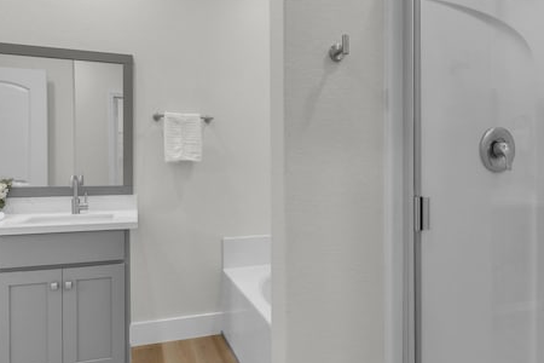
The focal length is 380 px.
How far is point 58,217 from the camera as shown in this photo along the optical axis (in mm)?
2183

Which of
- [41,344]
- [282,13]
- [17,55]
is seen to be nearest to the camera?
[282,13]

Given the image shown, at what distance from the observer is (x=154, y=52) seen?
8.21 feet

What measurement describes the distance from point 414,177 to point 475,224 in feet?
0.70

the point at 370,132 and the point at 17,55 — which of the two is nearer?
the point at 370,132

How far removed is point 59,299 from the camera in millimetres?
1870

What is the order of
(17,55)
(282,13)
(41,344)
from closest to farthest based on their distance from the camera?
(282,13) < (41,344) < (17,55)

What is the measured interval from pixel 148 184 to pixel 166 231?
0.34 meters

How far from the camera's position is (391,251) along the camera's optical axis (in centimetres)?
109

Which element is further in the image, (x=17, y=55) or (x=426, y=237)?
(x=17, y=55)

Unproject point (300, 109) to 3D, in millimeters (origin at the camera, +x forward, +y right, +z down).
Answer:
(1023, 75, -193)

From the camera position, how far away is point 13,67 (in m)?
2.23

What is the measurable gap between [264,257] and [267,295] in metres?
0.49

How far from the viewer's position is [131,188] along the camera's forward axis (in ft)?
8.08

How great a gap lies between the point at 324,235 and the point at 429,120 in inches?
16.5

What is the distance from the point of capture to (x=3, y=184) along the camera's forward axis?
7.07 ft

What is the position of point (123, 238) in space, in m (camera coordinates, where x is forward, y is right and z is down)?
(1.98, -0.77, 0.30)

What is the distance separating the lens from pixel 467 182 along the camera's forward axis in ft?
3.48

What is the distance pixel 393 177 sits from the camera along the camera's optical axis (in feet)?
3.58

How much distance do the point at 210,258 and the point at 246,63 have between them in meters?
1.39

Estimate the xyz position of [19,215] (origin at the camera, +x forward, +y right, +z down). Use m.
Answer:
(2.19, -1.46, 0.20)

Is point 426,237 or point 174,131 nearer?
point 426,237

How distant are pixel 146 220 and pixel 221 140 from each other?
0.73m
